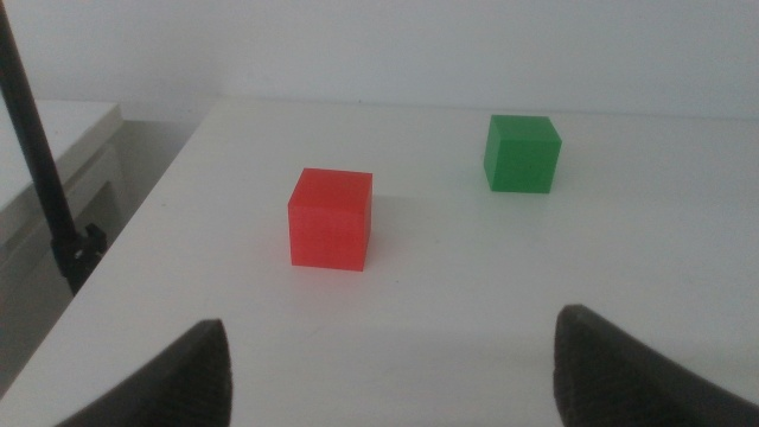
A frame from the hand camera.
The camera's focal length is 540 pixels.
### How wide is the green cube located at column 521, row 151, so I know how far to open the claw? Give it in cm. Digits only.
6.3

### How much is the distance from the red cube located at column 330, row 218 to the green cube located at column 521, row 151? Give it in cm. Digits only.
19.0

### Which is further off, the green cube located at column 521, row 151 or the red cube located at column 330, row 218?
green cube

